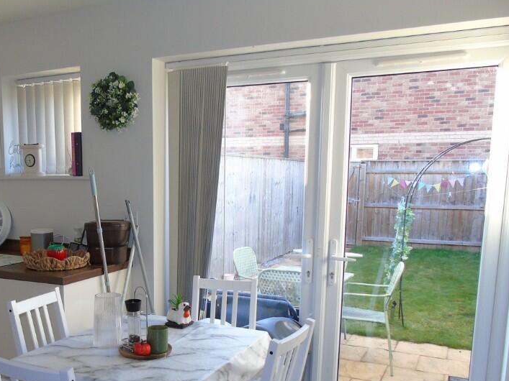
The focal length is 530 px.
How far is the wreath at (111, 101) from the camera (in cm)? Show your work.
Edge pixels: (113, 71), (113, 130)
Real size ≈ 33.8 cm
Size in pixels = 130 − 71 = 59 px
Depth = focal length × real size ÷ size in pixels = 530 × 33.8 ÷ 59 = 303.6 cm
